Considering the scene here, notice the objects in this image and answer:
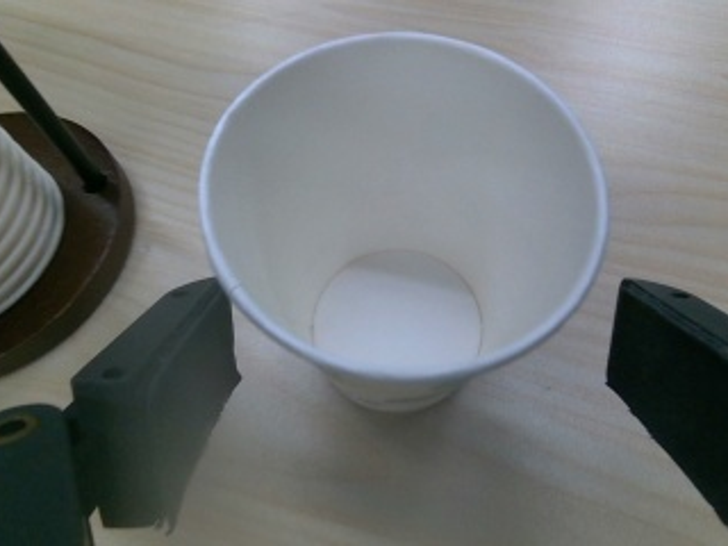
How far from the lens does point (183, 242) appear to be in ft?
0.576

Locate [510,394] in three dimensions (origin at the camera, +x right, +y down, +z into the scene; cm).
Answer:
(4.4, 3.6, 14.5)

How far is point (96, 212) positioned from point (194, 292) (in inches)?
4.14

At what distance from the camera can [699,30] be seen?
0.688ft

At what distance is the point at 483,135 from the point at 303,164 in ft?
0.140

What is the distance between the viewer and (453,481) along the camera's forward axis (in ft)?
0.446

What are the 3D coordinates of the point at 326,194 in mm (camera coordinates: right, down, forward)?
(-10, -21, 132)

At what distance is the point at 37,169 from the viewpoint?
0.528ft

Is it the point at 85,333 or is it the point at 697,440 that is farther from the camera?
the point at 85,333

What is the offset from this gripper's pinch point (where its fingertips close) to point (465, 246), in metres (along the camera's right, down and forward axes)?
(0.019, -0.016, 0.037)

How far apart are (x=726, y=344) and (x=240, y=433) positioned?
0.122 metres

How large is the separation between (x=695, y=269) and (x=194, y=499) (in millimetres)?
171

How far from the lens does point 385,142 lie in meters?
0.123

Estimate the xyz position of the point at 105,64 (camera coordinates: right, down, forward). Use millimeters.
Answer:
(-114, -92, 220)

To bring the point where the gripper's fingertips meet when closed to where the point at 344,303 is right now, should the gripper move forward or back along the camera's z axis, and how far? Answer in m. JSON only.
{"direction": "forward", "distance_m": 0.049}

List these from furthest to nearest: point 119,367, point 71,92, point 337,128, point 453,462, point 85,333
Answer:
point 71,92 → point 85,333 → point 453,462 → point 337,128 → point 119,367

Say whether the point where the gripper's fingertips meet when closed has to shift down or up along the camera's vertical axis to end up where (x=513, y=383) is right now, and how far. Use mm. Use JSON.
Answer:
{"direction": "down", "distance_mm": 25}

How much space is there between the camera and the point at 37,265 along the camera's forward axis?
15.7cm

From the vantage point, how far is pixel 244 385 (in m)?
0.151

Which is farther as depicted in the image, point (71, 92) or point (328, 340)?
point (71, 92)

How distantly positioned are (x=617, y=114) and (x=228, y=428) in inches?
7.18

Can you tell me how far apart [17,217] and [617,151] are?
20.4 cm

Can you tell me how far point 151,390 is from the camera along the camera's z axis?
0.213 feet

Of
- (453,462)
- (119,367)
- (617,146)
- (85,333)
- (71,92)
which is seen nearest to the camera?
(119,367)

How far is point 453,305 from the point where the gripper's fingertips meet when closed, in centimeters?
5.0

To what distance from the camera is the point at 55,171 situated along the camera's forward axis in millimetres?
178
